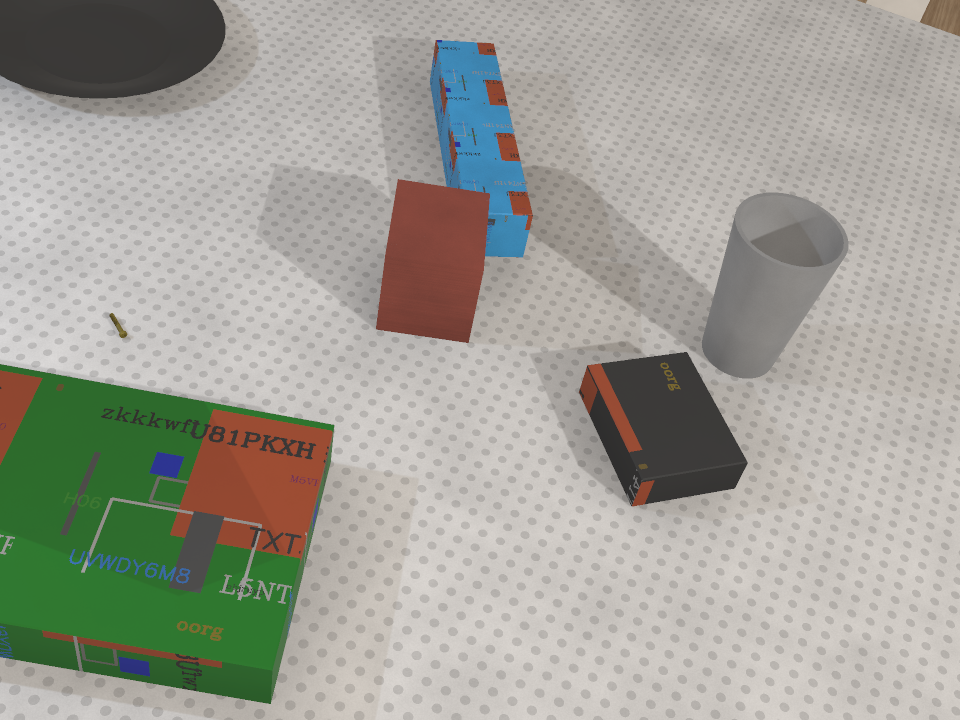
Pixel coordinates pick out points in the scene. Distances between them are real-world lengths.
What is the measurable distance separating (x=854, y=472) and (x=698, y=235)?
0.222m

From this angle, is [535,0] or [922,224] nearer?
[922,224]

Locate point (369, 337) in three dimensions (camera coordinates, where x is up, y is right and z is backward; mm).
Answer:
(14, -70, -773)

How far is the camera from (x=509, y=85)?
98.5cm

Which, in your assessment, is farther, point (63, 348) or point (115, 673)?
point (63, 348)

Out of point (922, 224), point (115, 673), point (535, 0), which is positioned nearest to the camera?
point (115, 673)

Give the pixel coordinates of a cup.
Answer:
(767,285)

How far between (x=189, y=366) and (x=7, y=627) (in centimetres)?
21.0

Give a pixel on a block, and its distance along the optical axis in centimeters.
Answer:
(433, 261), 73.4 centimeters

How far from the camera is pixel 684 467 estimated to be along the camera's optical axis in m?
0.704

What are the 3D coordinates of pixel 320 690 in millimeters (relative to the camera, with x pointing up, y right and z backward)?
(-165, -79, -605)

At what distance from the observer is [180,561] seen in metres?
0.602

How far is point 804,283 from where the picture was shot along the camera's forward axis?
723 millimetres

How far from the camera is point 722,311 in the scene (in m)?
0.770

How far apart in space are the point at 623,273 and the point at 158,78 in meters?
0.374

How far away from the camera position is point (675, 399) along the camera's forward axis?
2.425 ft

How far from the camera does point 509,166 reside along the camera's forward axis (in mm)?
849

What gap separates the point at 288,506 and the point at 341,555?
4.7cm

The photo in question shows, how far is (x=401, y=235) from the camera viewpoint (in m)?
0.746
